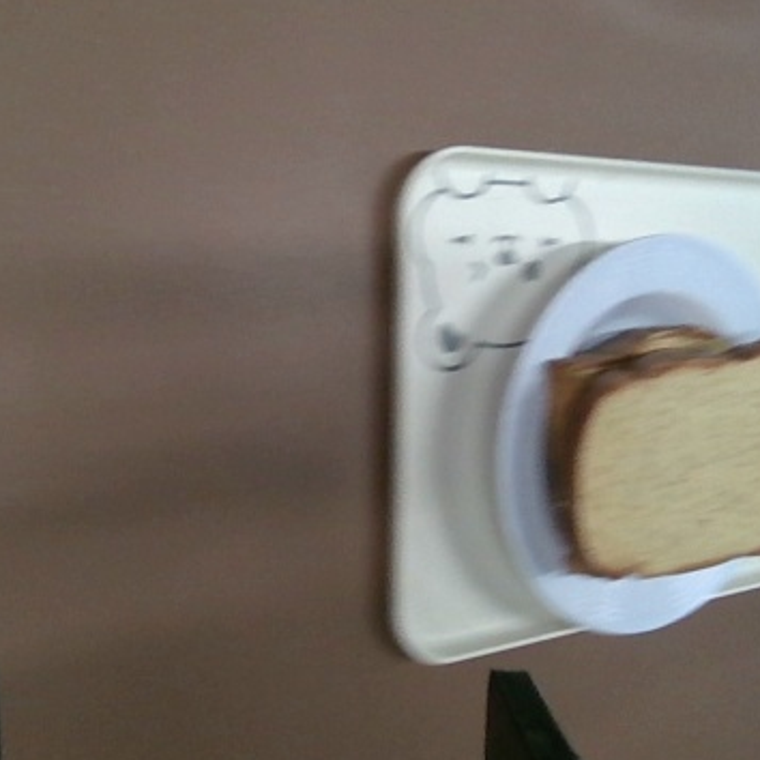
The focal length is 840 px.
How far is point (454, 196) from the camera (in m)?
0.420
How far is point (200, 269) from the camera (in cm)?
37.0
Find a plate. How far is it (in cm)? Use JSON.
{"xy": [668, 278], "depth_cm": 45.7}
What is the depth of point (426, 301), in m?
0.421
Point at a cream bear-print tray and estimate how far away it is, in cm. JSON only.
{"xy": [497, 230], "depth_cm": 43.5}
